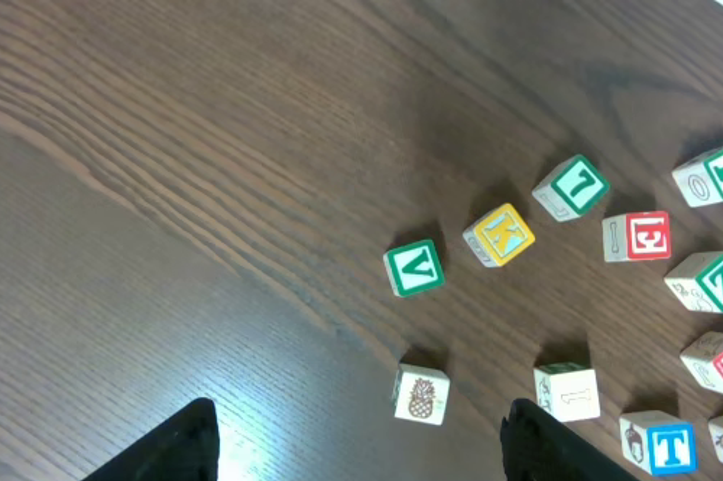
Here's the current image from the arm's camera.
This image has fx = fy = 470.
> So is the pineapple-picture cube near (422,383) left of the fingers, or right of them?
Right.
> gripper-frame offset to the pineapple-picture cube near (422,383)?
4.1 cm right / 12.5 cm down / 15.8 cm forward.
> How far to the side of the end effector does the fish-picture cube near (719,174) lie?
23.6 cm right.
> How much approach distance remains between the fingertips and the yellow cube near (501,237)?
Roughly 20.3 cm.
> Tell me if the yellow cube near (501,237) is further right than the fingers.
Yes.
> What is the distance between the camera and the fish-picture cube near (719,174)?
Roughly 30.3 cm.
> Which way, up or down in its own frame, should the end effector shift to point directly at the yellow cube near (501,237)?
Down.
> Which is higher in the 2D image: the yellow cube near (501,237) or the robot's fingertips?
The yellow cube near (501,237).
